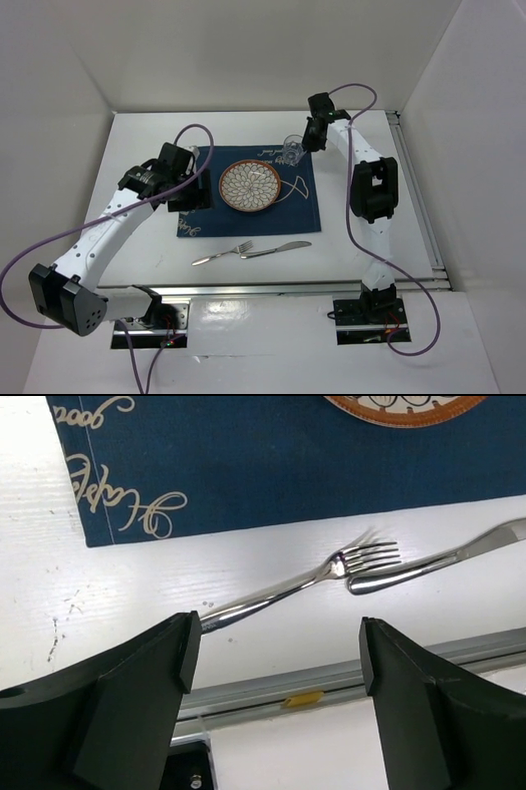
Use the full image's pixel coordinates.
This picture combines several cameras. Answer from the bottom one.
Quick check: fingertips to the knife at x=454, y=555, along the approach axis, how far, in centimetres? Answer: 17.3
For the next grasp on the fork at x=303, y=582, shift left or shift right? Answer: right
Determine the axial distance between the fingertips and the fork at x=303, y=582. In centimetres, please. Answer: 13.5
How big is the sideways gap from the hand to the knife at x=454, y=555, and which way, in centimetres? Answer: right by 15.6
